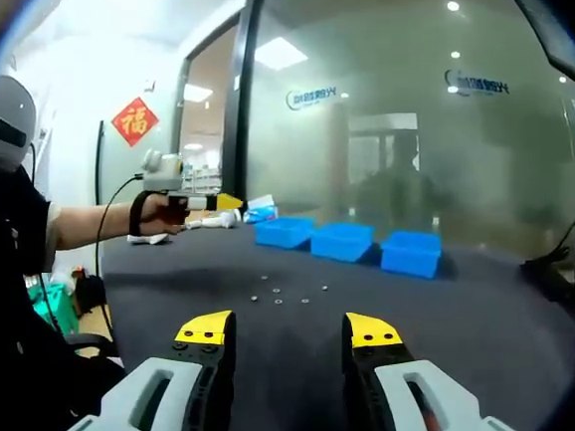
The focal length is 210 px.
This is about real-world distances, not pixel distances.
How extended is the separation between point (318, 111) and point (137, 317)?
2.694 ft

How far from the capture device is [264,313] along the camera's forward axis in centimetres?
24.3

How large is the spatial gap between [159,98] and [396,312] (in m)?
2.070

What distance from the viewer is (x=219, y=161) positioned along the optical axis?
1.295m

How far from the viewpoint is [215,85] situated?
4.109 ft

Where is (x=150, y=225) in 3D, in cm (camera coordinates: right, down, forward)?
(-23.9, 1.7, 31.2)

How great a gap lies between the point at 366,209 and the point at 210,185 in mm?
1090

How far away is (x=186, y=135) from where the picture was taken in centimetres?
155.4

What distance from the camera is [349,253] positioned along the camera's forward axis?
423 millimetres

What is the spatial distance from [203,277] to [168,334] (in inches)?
6.46

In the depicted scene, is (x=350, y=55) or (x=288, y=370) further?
(x=350, y=55)

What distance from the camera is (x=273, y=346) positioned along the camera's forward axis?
0.181m

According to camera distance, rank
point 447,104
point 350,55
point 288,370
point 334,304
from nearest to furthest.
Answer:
point 288,370 → point 334,304 → point 447,104 → point 350,55

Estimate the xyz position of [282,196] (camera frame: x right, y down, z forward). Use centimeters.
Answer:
(-2.3, -8.1, 90.4)

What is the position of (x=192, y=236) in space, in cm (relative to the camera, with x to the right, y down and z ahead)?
(-30.1, 6.6, 61.9)

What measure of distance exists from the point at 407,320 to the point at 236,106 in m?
1.112

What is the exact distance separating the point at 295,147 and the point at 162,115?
4.643ft

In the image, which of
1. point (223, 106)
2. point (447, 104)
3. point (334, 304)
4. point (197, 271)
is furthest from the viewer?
point (223, 106)

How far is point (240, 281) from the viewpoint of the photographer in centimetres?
33.3

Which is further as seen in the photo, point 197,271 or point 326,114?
point 326,114

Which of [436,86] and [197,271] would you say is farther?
[436,86]

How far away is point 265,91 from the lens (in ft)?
2.960

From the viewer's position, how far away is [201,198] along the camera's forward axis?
1.065 feet
